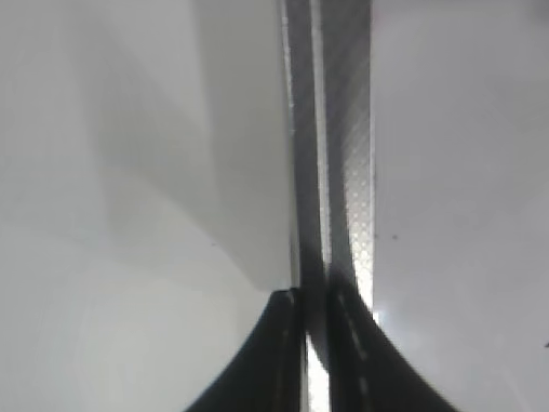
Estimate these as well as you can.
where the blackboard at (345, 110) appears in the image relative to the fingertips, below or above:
above
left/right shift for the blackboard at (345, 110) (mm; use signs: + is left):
-5
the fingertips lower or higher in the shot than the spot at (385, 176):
lower
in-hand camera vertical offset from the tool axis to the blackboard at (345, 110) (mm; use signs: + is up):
+51
